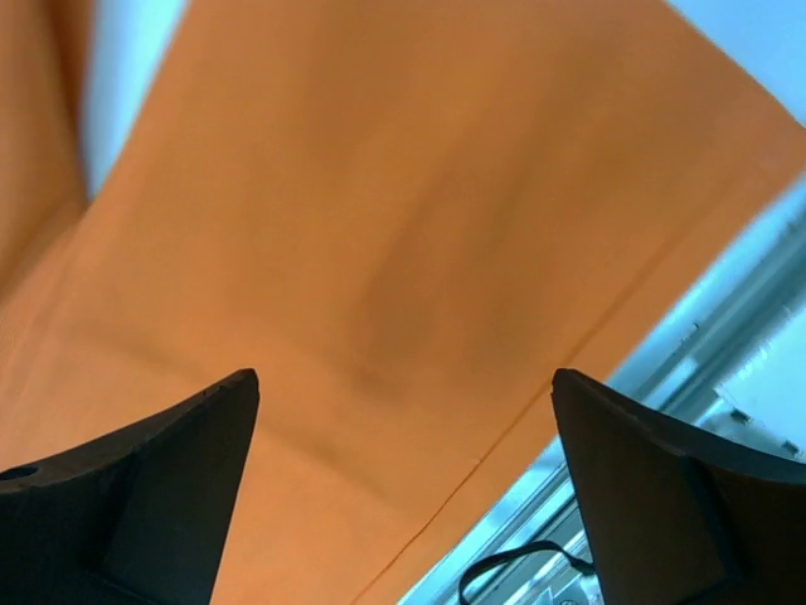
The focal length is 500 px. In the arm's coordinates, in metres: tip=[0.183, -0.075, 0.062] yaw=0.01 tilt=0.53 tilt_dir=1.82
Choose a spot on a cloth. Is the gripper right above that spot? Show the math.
Cloth: pixel (401, 207)
Spot straight below the gripper: (427, 302)
Offset right in the image ≈ -0.011 m
Offset up in the image ≈ 0.041 m
Image right, in the arm's axes = (cos(yaw), sin(yaw)) = (cos(0.01), sin(0.01)) = (1.000, 0.010)
Image up, in the arm's axes = (-sin(yaw), cos(yaw)) = (-0.010, 1.000)
Move = offset right × image right + offset up × image up = -0.011 × (1.000, 0.010) + 0.041 × (-0.010, 1.000) = (-0.011, 0.041) m
New position = tip + move = (0.183, -0.075) + (-0.011, 0.041) = (0.172, -0.034) m
Distance to move = √((-0.011)² + 0.041²) = 0.042 m
Lined up (within 0.02 m)? 0.042 ≥ 0.02, so no
